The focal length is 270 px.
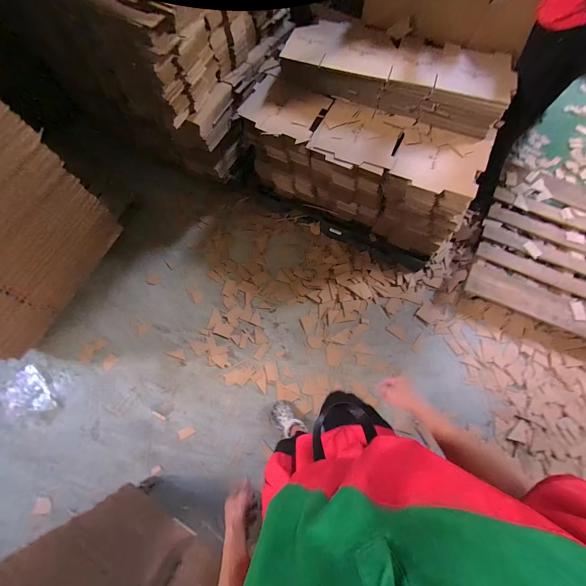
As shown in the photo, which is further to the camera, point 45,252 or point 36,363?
point 36,363

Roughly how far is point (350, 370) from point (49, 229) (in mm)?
1635

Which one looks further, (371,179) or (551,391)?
(551,391)

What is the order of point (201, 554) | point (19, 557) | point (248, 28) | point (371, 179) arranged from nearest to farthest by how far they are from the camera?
point (19, 557), point (201, 554), point (371, 179), point (248, 28)

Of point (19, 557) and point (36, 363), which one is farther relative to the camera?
point (36, 363)

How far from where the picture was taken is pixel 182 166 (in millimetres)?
1617

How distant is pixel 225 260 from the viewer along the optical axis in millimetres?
1673

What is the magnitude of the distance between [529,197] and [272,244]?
1.666 m

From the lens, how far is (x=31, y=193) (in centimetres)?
110.6

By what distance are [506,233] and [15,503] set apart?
3049mm

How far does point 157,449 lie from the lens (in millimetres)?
1326

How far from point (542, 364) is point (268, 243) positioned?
1.689m

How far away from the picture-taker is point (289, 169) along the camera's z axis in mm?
1426

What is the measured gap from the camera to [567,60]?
1061mm

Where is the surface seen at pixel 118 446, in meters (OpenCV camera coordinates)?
(-0.880, 0.777, 1.338)

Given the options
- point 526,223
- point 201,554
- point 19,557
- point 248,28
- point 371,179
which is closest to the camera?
point 19,557

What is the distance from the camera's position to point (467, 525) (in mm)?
211

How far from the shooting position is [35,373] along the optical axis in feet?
4.716

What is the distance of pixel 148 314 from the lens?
1554mm

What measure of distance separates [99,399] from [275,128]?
5.373 ft

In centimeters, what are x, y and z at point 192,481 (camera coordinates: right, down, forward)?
(-47.0, 88.7, 124.5)

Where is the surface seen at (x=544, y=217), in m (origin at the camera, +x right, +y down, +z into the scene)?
(1.581, -0.471, 1.664)

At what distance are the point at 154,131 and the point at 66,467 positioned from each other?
181.7 cm
